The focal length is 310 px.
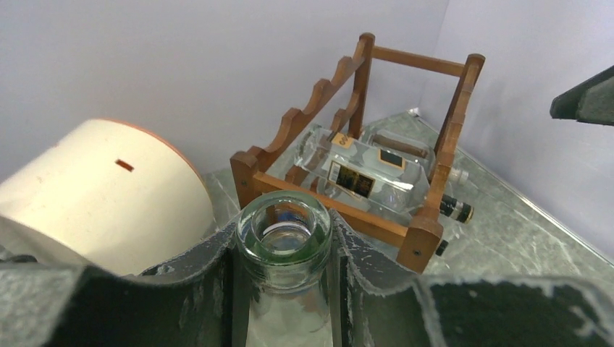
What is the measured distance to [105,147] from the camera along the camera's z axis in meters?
0.388

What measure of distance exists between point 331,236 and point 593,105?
0.127m

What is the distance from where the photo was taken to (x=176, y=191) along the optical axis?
415 mm

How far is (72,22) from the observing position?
1.466 feet

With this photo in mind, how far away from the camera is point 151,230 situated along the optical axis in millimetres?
384

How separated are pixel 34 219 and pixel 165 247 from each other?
0.460 feet

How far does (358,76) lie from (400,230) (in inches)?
17.43

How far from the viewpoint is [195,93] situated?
23.39 inches

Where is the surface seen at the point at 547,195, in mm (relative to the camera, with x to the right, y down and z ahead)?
(521, 44, 668)

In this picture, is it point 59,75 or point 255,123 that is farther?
point 255,123

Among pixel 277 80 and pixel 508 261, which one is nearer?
pixel 508 261

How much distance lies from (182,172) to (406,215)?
32.4cm

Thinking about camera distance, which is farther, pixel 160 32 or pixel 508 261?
pixel 508 261

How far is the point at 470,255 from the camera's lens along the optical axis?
565mm

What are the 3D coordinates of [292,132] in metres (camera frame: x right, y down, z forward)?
(-0.019, -0.059, 0.428)

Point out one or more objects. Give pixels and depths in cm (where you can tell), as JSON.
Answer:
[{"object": "clear bottle", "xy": [284, 225]}, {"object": "dark-capped bottle", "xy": [455, 208], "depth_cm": 44.9}]

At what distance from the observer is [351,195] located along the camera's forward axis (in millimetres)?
501

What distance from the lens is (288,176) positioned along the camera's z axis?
50.0 centimetres
